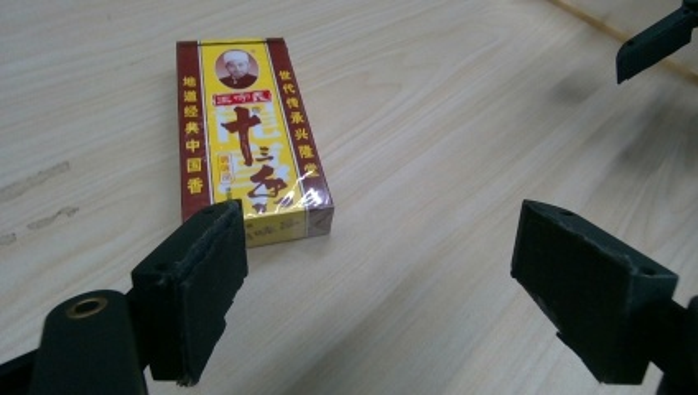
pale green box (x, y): Not in this picture.
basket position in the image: Not visible.
lens-to-point at column 598, row 211 distance: 198 mm.
distance from camera to the box: 160 mm.
